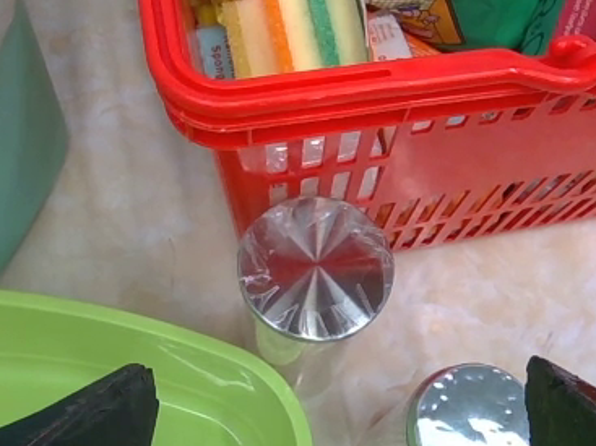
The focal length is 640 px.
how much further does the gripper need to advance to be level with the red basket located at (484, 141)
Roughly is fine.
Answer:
about 16 centimetres
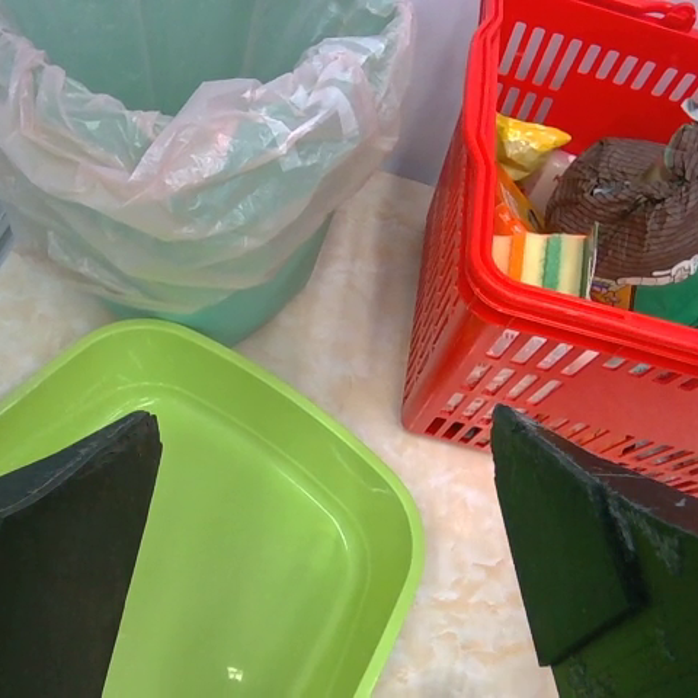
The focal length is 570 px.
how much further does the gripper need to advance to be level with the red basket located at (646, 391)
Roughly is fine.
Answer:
about 11 centimetres
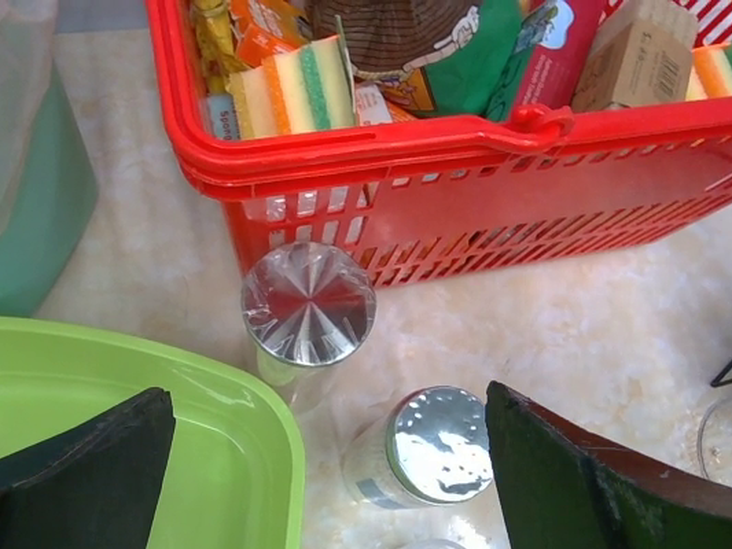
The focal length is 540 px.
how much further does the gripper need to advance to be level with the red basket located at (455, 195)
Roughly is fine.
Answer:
about 16 centimetres
